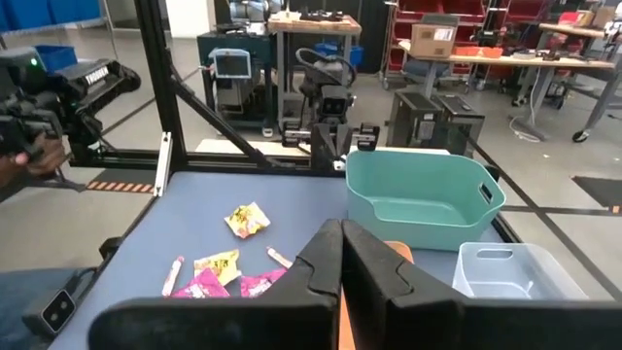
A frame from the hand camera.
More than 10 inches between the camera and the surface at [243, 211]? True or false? true
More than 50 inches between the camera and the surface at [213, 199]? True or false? false
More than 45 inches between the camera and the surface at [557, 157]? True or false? true
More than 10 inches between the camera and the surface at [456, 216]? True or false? true
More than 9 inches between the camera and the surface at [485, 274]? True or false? true
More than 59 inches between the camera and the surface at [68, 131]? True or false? false
